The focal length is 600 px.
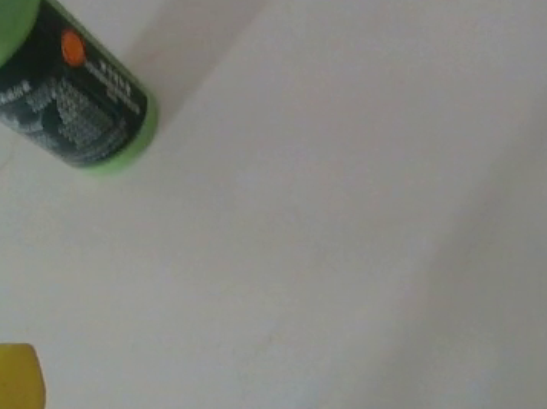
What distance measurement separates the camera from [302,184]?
0.241m

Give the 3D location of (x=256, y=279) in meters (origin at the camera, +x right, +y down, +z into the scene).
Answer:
(-0.006, 0.028, 0.233)

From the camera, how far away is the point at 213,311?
23.4 centimetres

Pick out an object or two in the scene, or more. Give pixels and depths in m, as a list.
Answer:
- small green bottle (14,54): 0.204 m

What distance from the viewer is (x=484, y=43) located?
23.6 centimetres

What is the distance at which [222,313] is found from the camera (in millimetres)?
233

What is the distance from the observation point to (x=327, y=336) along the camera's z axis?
0.216 m

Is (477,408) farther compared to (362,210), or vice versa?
(362,210)

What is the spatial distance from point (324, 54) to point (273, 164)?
0.182ft

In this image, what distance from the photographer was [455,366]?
19.7 centimetres

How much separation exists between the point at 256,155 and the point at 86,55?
7.8 centimetres

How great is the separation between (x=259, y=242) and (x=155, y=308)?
1.93 inches

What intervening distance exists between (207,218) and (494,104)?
12.2 centimetres

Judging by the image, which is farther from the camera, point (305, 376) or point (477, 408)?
point (305, 376)

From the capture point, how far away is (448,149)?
0.225 metres

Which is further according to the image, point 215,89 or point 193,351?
point 215,89

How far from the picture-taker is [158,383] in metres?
0.231

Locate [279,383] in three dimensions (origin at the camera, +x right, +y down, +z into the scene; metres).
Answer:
(0.002, 0.062, 0.216)
